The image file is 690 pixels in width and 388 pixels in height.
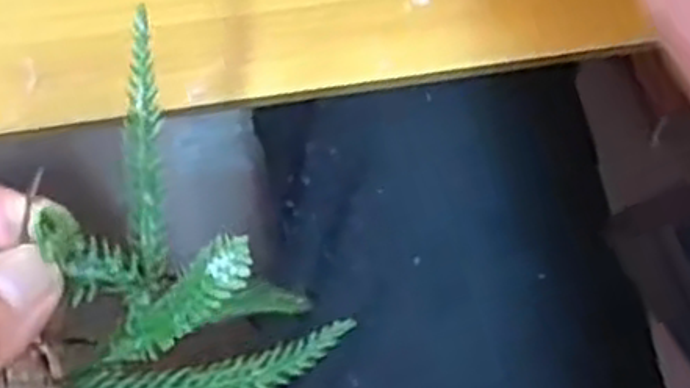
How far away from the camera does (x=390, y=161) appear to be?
363mm

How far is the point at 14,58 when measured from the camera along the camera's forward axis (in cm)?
30.7

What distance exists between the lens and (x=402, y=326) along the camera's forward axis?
1.244ft

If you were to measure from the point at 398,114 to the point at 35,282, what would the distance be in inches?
7.29

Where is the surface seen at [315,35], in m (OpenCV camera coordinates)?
(-0.010, -0.051, 0.328)

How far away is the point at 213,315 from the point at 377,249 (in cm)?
10.2

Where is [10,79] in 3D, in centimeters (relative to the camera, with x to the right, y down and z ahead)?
(-10.5, -3.6, 30.6)

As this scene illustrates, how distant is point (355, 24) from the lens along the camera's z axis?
1.082 ft

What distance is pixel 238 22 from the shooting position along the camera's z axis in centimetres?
32.2

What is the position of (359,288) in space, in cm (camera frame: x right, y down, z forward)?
(0.4, 3.4, 37.7)

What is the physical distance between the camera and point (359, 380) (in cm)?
38.9

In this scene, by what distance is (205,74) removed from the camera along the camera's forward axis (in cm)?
31.8

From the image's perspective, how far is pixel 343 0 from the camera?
32.9cm

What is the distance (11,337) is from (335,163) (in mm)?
191

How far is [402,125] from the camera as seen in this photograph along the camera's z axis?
36.1cm
